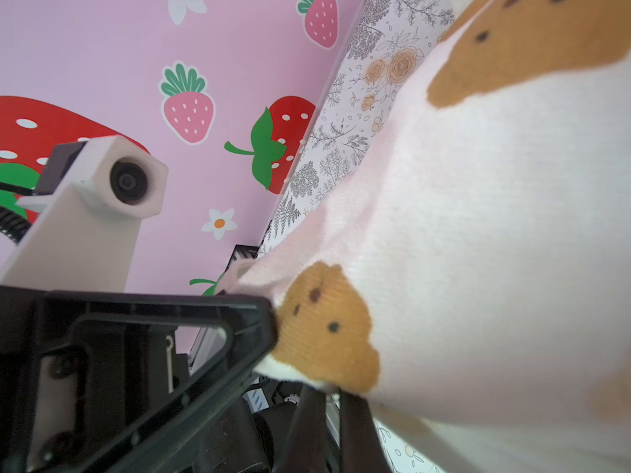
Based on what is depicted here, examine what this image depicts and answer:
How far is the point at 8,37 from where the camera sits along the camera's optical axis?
0.294m

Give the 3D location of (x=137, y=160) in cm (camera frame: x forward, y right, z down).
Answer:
(13.3, -8.1, -3.3)

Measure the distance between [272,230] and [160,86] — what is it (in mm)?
247

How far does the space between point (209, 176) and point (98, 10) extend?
21.6 cm

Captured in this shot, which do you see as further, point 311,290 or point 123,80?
point 123,80

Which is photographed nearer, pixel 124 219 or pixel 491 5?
pixel 491 5

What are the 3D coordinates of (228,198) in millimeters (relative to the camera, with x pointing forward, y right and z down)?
(501, -151, -62)

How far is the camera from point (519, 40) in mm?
53

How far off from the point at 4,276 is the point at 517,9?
0.176 meters

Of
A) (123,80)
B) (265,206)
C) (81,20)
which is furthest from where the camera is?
(265,206)

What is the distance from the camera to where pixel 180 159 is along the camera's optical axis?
0.430 metres

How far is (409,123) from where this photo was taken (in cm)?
6.9

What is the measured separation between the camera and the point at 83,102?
344 millimetres

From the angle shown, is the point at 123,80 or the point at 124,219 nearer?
the point at 124,219

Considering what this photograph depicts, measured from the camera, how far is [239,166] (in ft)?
1.585

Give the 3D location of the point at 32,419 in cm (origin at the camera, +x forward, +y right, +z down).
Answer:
(9.9, -9.3, 5.6)

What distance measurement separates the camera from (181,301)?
0.312 ft

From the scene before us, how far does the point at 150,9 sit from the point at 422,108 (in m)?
0.411

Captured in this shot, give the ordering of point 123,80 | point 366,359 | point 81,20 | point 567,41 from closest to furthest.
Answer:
point 567,41
point 366,359
point 81,20
point 123,80

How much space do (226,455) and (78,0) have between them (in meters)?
0.456

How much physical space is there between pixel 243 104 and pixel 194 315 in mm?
410

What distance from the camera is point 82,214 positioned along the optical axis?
126mm

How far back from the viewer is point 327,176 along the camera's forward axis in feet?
1.333
